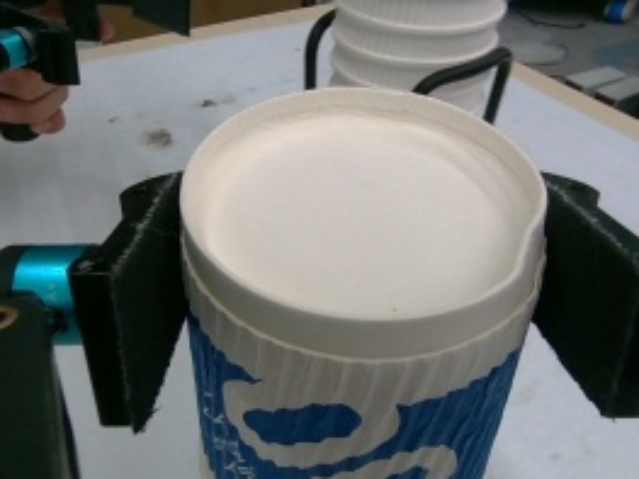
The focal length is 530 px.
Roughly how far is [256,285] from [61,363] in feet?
0.731

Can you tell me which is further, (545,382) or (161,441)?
(545,382)

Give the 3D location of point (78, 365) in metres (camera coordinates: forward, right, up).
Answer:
(0.255, -0.117, -0.062)

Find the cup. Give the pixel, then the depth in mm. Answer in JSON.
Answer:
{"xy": [360, 312], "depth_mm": 75}

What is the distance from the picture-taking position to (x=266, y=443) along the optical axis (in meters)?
0.087

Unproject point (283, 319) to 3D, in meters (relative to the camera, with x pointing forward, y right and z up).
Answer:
(0.072, -0.005, -0.011)

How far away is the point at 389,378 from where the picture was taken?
7.5 cm

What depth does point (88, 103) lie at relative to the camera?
45.3 cm

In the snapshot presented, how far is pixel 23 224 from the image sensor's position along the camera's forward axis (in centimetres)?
33.1

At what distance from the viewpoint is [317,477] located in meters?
0.087

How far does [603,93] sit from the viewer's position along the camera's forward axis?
1613mm

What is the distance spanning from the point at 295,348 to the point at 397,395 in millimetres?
17

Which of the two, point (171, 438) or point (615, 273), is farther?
point (171, 438)

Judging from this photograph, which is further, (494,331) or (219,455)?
(219,455)

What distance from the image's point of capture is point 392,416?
0.260ft

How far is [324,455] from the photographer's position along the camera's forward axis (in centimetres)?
8.4

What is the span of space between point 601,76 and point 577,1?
1.384 m

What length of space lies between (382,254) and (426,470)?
0.122ft
